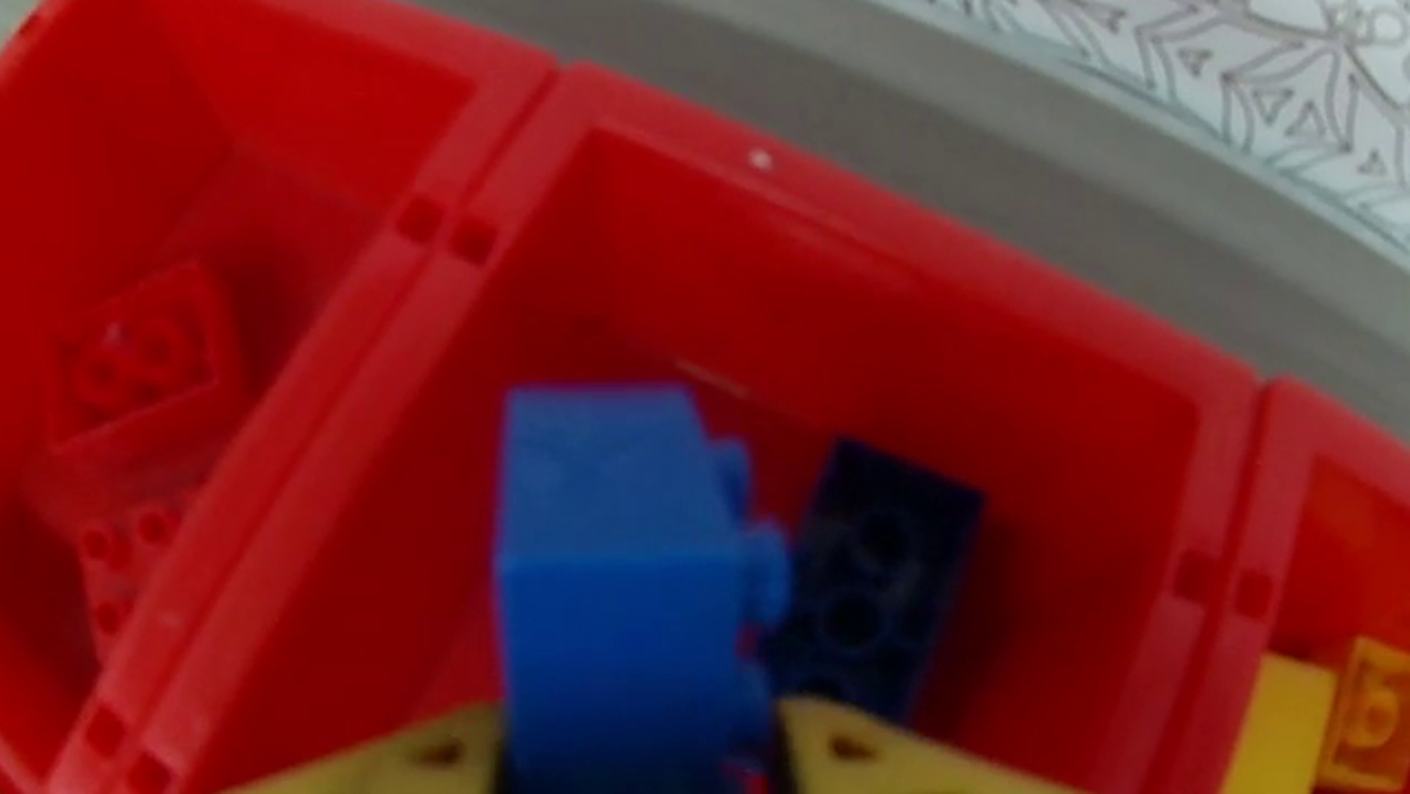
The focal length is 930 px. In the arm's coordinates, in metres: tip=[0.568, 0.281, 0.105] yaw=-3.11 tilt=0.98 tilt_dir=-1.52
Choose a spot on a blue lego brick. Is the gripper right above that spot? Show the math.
Blue lego brick: pixel (634, 568)
Spot straight below the gripper: (673, 742)
Offset right in the image ~ -0.003 m
Offset up in the image ~ 0.014 m
Image right, in the arm's axes = (cos(yaw), sin(yaw)) = (cos(-3.11), sin(-3.11)) = (-1.000, -0.032)
Image up, in the arm's axes = (-sin(yaw), cos(yaw)) = (0.032, -1.000)
Move = offset right * image right + offset up * image up = -0.003 * (-1.000, -0.032) + 0.014 * (0.032, -1.000) = (0.003, -0.014) m
New position = tip + move = (0.568, 0.281) + (0.003, -0.014) = (0.571, 0.267) m
Length of the move = sqrt(0.003**2 + (-0.014)**2) = 0.014 m
Lined up (within 0.02 m)? 0.014 < 0.02, so yes
